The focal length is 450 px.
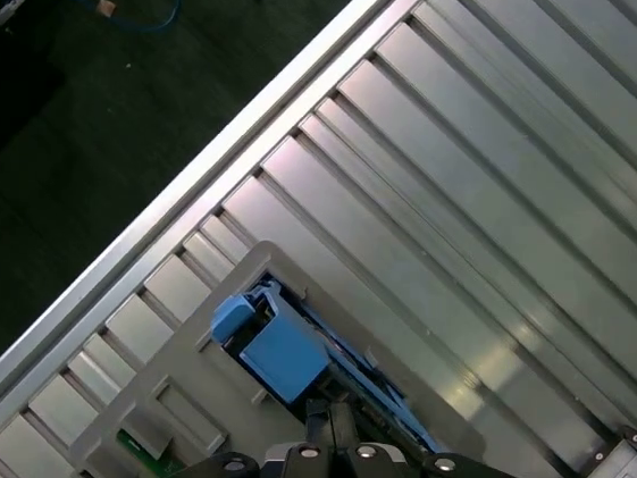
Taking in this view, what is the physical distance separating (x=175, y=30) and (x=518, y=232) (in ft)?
3.595

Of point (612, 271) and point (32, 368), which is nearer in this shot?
point (32, 368)

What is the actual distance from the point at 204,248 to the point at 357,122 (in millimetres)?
143

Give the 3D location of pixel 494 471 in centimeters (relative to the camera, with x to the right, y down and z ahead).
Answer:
(4.0, 5.3, 10.4)

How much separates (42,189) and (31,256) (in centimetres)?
17.2

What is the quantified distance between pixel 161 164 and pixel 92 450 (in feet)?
3.019

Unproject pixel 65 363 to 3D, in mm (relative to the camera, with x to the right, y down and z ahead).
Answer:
(-182, 90, 315)

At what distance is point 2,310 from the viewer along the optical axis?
1096 mm

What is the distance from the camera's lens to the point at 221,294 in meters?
0.312

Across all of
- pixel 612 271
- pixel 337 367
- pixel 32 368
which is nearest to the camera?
pixel 337 367

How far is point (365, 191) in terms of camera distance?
326 millimetres

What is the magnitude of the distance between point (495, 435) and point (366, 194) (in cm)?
19.7

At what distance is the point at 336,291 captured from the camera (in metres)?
0.323

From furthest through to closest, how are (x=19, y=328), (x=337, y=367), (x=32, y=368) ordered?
1. (x=19, y=328)
2. (x=32, y=368)
3. (x=337, y=367)

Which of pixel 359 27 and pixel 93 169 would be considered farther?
pixel 93 169

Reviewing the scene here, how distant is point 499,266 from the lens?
1.082 feet

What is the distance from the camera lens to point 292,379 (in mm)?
163

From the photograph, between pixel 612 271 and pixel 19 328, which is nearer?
pixel 612 271

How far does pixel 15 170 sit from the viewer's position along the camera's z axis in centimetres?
109.9

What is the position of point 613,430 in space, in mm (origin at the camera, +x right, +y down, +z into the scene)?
(213, 139, 331)

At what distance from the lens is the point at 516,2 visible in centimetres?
33.2

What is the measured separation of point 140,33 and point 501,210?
1120 mm

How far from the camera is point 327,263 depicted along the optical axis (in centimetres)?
32.3
